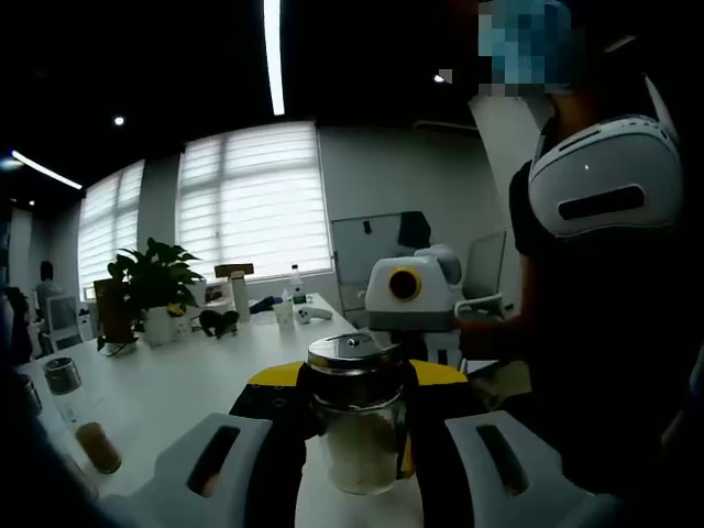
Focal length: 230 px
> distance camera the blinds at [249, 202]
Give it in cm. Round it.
214
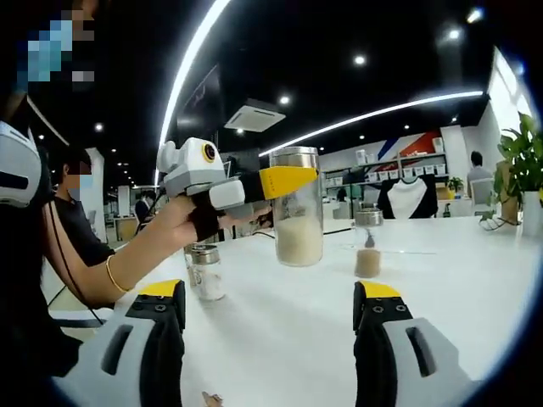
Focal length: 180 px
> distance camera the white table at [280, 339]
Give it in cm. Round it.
16
